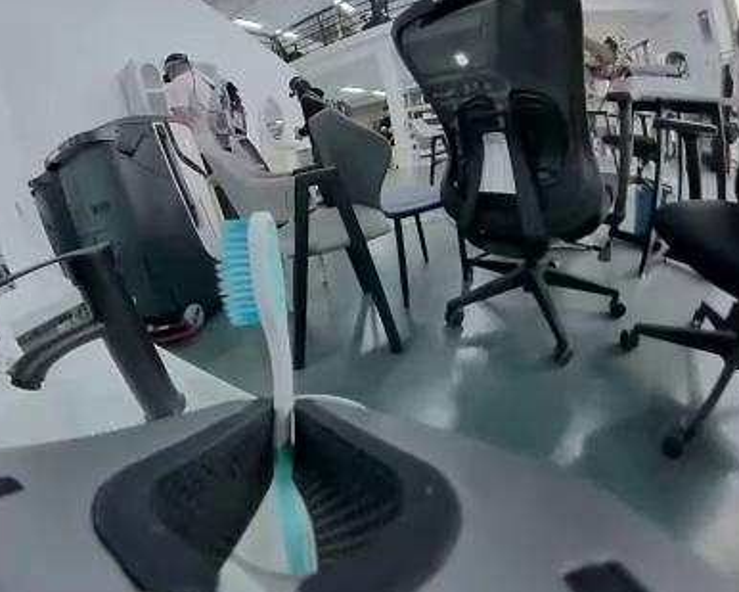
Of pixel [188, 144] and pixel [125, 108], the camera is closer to pixel [188, 144].
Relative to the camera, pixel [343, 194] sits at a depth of seventy-two centimetres.
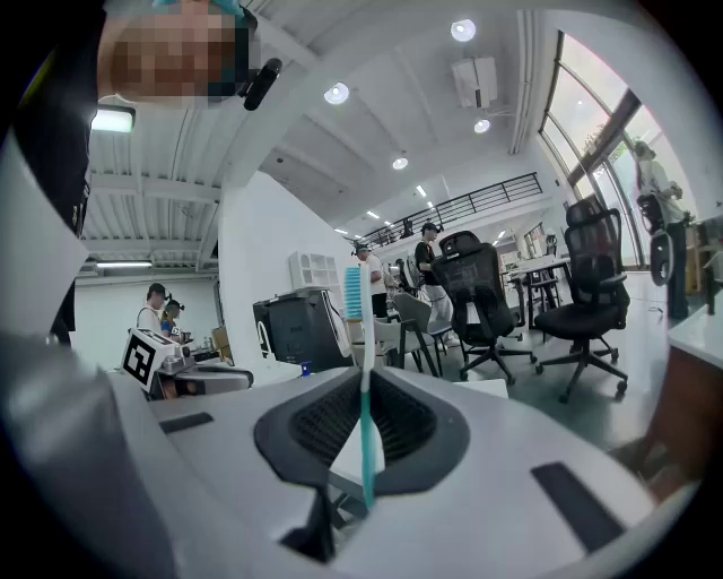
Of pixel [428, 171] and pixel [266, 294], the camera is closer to pixel [266, 294].
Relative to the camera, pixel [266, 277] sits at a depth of two hundred forty-four centimetres.
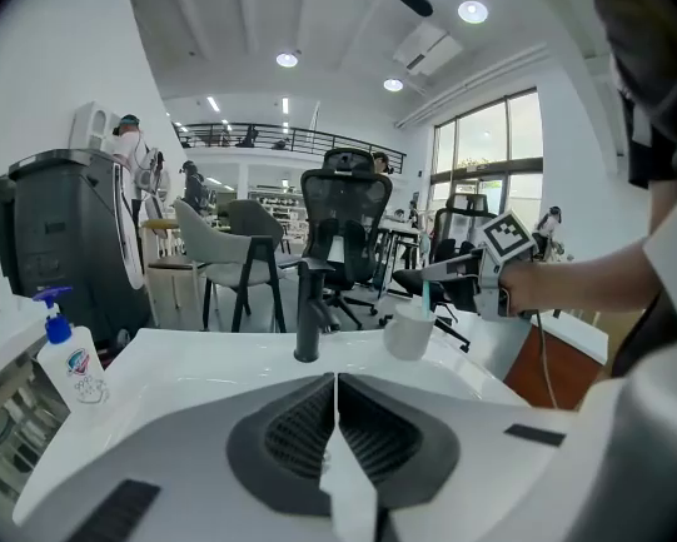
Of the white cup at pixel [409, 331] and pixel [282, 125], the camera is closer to the white cup at pixel [409, 331].
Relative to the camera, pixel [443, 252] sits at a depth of one hundred forty-one centimetres.
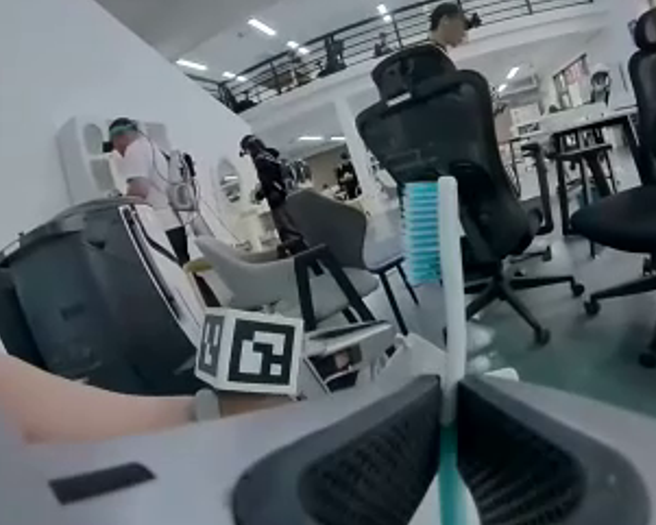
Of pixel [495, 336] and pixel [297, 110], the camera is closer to pixel [495, 336].
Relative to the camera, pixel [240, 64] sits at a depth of six hundred thirty-six centimetres.
